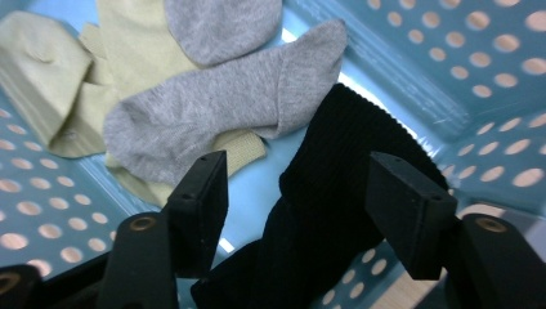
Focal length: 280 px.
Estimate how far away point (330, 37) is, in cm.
15.7
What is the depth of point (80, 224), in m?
0.143
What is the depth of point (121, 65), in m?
0.176
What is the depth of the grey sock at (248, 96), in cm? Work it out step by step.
Real size ≈ 13.9 cm
Opposite edges: (114, 158), (341, 54)
Size in the image = √((341 - 114)² + (158 - 54)²) = 250 px
Depth = focal length × real size / size in the image = 280 × 13.9 / 250 = 15.6 cm
